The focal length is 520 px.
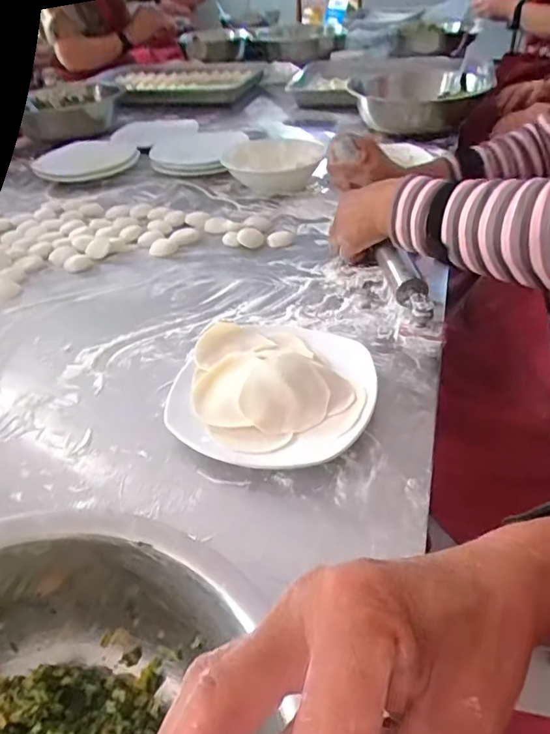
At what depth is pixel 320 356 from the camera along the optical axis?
51.2 cm

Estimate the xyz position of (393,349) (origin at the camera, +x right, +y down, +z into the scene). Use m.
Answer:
(0.122, -0.018, 0.539)

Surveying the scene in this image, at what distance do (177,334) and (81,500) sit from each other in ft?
0.740

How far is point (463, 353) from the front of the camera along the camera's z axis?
68.5 cm

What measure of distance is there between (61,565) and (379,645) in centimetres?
22.3

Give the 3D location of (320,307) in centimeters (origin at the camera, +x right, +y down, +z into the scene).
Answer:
(5.3, -6.9, 60.6)

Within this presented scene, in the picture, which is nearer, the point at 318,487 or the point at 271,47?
the point at 318,487

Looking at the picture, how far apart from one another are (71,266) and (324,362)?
0.410m

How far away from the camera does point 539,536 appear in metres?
0.196

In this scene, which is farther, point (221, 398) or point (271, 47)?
point (271, 47)

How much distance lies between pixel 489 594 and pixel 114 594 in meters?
0.227

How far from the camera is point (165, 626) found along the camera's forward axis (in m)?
0.302

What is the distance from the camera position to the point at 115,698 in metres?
0.284

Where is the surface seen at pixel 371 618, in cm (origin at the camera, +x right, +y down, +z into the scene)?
(2.7, 6.9, 14.4)

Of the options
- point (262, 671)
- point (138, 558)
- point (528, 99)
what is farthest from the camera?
point (528, 99)

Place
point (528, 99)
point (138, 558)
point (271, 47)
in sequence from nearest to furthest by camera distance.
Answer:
point (138, 558) < point (528, 99) < point (271, 47)

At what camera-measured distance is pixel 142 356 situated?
1.824ft

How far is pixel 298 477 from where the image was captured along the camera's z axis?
416 millimetres

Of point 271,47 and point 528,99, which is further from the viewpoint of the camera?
point 271,47

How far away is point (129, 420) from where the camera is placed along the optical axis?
0.478m

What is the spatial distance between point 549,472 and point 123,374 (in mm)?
490

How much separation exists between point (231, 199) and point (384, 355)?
486mm

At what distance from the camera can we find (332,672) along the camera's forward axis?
0.137 metres
